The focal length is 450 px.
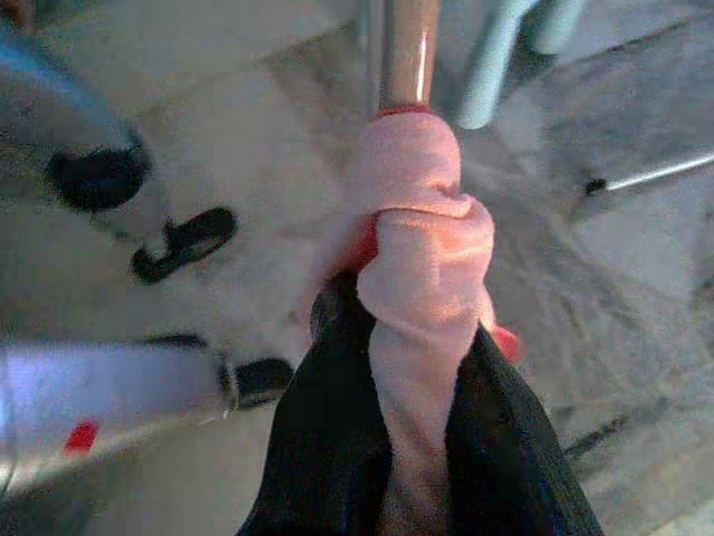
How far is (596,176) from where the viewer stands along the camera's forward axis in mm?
825

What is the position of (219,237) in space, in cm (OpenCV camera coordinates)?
(-22.9, -4.0, 74.2)

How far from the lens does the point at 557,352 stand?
0.723m

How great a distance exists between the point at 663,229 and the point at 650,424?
33.6cm

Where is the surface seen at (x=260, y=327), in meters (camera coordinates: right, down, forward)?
(-0.156, 0.106, 0.721)

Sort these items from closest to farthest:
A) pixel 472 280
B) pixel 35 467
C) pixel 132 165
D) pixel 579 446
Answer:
pixel 472 280
pixel 35 467
pixel 132 165
pixel 579 446

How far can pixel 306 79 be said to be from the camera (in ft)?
2.869

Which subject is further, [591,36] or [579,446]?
[591,36]

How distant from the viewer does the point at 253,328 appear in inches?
28.35

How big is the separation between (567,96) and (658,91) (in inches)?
7.15

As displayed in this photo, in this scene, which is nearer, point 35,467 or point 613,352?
point 35,467

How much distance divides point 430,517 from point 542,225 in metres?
0.803

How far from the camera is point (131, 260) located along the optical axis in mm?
726

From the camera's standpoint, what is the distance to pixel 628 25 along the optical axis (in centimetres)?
91.6

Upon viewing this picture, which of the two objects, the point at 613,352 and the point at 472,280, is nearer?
the point at 472,280

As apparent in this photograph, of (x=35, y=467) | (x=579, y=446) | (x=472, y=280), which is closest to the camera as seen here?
(x=472, y=280)

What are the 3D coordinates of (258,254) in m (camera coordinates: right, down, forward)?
(-0.168, -0.013, 0.759)

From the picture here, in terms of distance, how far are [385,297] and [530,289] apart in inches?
29.36

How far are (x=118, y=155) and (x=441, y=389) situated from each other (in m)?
0.454

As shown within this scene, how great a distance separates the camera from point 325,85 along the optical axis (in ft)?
2.858

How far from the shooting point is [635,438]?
0.687 m

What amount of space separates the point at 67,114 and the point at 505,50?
0.597 meters

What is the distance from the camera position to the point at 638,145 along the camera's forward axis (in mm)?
847
